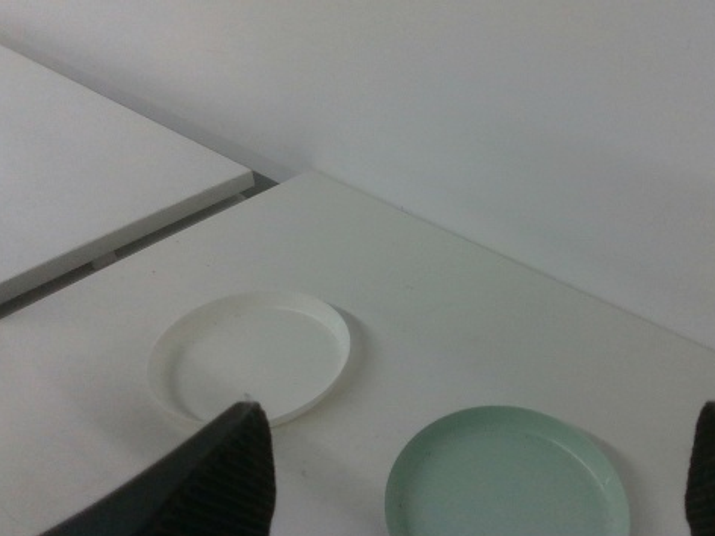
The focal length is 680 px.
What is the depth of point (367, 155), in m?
0.898
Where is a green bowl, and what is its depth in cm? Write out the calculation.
Pixel: (509, 485)
Endpoints: (390, 475), (618, 475)
Size in the image = 618 − 390 = 228 px
Actual size ≈ 18.4 cm
Distance = focal length × actual size ÷ size in the image = 680 × 18.4 ÷ 228 = 54.9 cm
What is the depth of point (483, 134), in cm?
75.7
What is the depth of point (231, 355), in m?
0.667
